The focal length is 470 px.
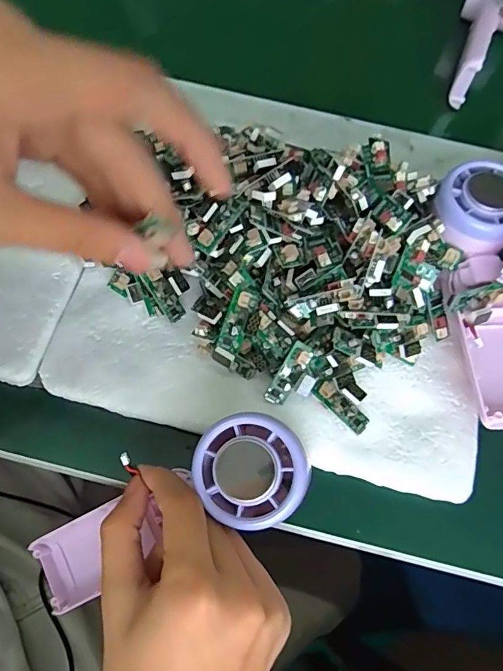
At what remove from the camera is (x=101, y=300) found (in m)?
0.307

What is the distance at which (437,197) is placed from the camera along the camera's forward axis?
0.317 metres

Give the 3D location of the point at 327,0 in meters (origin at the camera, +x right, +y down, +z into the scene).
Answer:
(0.154, -0.687, 1.105)

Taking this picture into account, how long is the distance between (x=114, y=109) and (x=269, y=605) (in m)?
0.202

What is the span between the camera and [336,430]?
28.3cm

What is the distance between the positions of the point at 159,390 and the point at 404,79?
1.206 meters

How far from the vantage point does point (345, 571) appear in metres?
0.519

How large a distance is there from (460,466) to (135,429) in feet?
0.689

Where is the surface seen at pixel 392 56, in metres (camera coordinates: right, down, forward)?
(0.320, -0.625, 1.202)

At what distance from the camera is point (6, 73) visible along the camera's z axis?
0.147 meters

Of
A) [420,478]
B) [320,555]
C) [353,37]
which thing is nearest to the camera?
[420,478]

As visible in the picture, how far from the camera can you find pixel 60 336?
0.292 m

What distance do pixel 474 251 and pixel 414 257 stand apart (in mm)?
43

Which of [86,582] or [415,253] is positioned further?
[415,253]

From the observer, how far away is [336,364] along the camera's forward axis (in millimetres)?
293

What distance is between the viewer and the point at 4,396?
300 mm

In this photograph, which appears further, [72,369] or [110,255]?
[72,369]

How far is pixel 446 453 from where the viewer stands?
281 mm

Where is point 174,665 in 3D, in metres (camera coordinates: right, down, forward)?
(-0.030, 0.133, 0.169)

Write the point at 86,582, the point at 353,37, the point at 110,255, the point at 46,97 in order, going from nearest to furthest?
1. the point at 46,97
2. the point at 110,255
3. the point at 86,582
4. the point at 353,37

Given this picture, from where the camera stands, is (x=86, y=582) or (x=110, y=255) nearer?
(x=110, y=255)

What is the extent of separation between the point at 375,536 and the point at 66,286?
0.249 meters

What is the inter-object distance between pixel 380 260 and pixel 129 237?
0.156 metres
